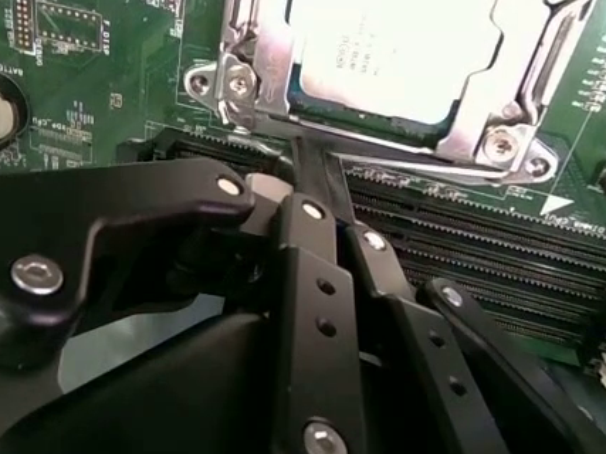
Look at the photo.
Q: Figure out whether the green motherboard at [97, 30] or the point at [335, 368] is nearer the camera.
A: the point at [335, 368]
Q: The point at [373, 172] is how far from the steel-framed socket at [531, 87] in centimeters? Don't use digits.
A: five centimetres
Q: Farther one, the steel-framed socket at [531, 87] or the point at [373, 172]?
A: the point at [373, 172]
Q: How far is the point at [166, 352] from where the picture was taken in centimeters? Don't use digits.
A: eight centimetres
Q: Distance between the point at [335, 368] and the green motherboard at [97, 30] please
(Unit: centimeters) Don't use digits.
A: twelve centimetres
